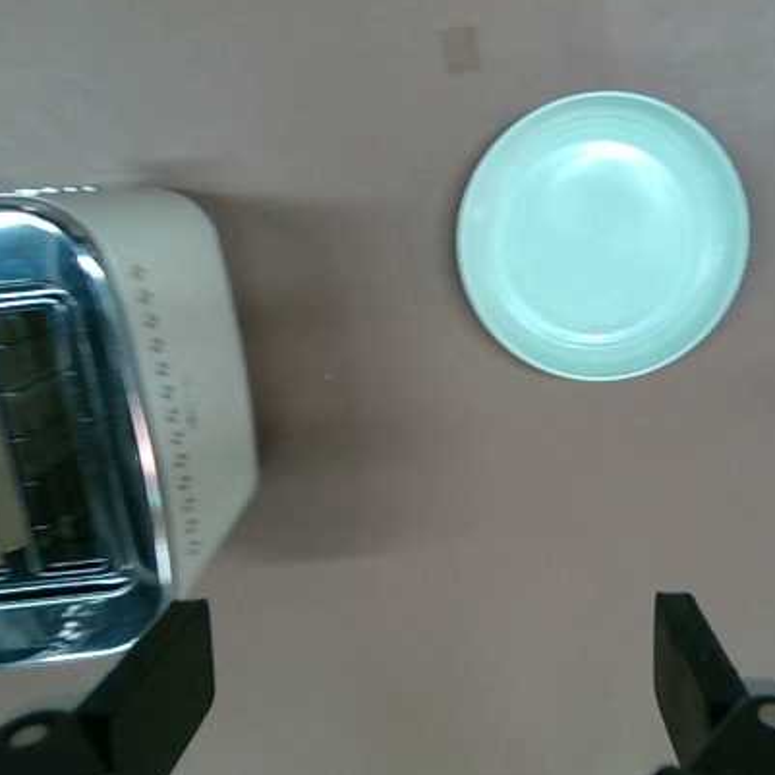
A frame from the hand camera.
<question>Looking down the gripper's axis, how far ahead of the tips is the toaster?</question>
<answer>Roughly 238 mm</answer>
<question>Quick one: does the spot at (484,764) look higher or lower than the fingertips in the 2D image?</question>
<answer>Lower</answer>
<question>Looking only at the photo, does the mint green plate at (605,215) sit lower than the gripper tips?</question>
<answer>No</answer>
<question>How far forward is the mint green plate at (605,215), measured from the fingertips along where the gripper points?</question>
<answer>Roughly 377 mm</answer>
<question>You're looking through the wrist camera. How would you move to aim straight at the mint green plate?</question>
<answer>Right by 95 mm; up by 110 mm</answer>
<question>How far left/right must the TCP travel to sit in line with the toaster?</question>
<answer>Left by 221 mm</answer>
